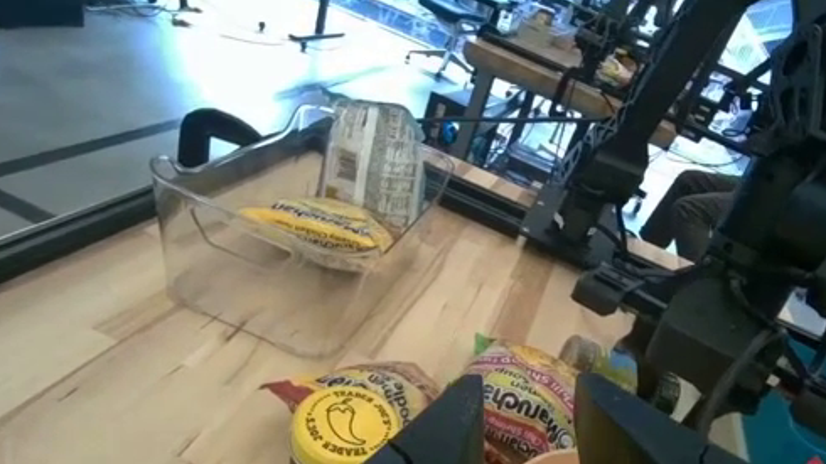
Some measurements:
- What translation, sideways and vertical only, points the jaws at the teal bin @ x=784, y=444? [cm]
- right: 23.9 centimeters, down: 21.1 centimeters
- How far should I advance the hand so its fingertips are level with the teal bin @ x=784, y=444? [cm]
- 29.3 centimeters
